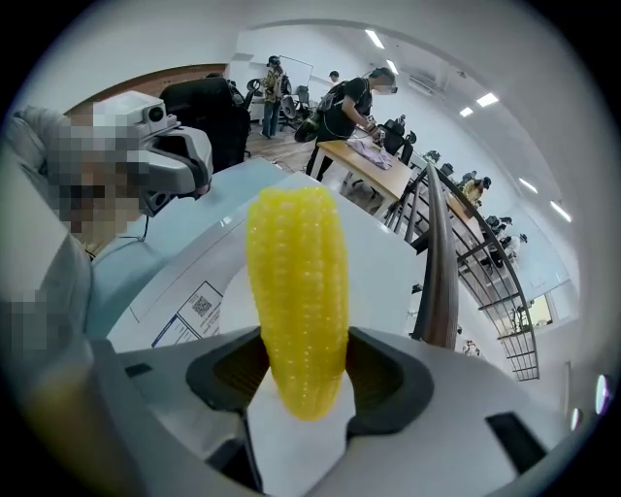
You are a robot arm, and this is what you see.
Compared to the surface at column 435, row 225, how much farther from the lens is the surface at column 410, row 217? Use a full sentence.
How much farther the surface at column 410, row 217 is than the surface at column 435, row 225 from the camera: 15.5 inches.
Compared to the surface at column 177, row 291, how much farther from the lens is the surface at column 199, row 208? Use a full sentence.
How much farther the surface at column 199, row 208 is than the surface at column 177, row 291 from the camera: 13.8 inches.
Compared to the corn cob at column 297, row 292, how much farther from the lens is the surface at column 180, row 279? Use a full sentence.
How much farther the surface at column 180, row 279 is than the corn cob at column 297, row 292 from the camera: 2.5 inches.
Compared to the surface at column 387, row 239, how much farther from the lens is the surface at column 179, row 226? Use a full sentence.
How much farther the surface at column 179, row 226 is than the surface at column 387, row 239 from the camera: 6.0 inches.
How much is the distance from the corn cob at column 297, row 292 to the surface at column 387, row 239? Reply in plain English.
Straight-line distance, the corn cob at column 297, row 292 to the surface at column 387, row 239: 10.1 inches.
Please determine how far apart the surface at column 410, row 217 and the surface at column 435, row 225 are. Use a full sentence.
The estimated distance from the surface at column 435, row 225 to the surface at column 410, row 217 is 18.1 inches.
